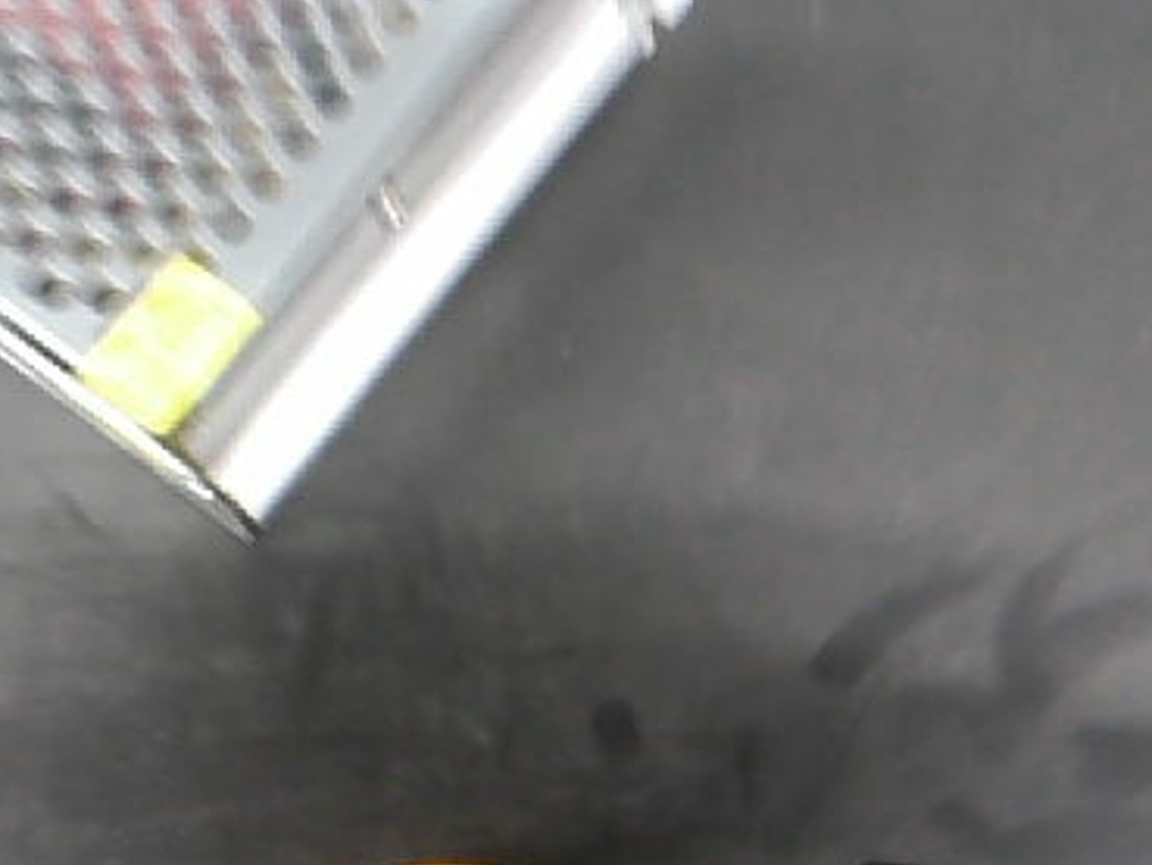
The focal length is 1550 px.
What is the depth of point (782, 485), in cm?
20.2
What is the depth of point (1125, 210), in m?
0.206
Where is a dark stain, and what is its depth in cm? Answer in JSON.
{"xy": [860, 641], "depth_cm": 19.8}
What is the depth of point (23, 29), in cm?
17.7
